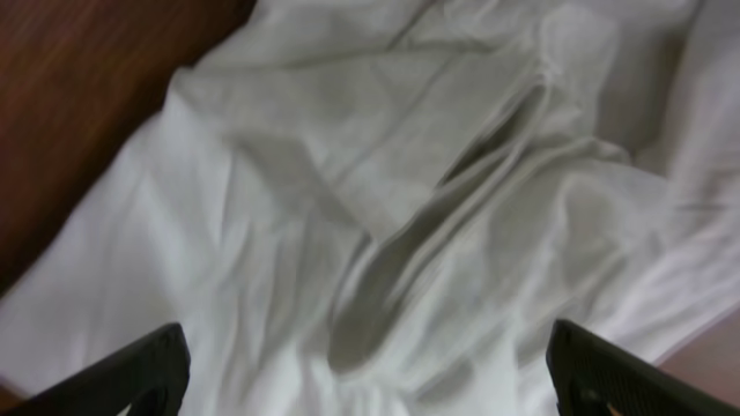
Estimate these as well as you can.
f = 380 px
Taking depth into account, what's the distance between the surface at (431,147) and the surface at (95,257)?
About 14.7cm.
From this vantage point, how far off is the surface at (431,147)?
Maybe 15.6cm.
Quick one: depth of the surface at (220,338)?
That's 16.5cm.
the surface at (205,49) further than 34cm from cam
Reply YES or NO.
NO
